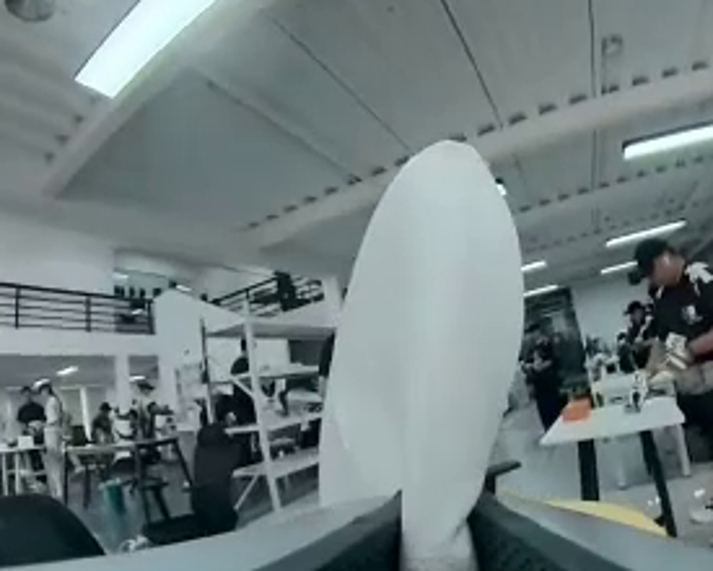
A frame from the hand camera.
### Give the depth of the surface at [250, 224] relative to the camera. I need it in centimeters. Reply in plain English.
The surface at [250, 224] appears at a camera distance of 387.8 centimeters.

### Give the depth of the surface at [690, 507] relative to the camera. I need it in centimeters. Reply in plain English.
The surface at [690, 507] appears at a camera distance of 164.6 centimeters.

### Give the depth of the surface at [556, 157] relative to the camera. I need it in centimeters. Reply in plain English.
The surface at [556, 157] appears at a camera distance of 309.2 centimeters.

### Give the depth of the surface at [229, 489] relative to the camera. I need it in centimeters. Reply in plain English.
The surface at [229, 489] appears at a camera distance of 259.8 centimeters.

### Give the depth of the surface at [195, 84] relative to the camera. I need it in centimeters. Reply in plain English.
The surface at [195, 84] appears at a camera distance of 204.0 centimeters.

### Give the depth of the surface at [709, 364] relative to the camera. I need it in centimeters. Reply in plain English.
The surface at [709, 364] appears at a camera distance of 136.7 centimeters.

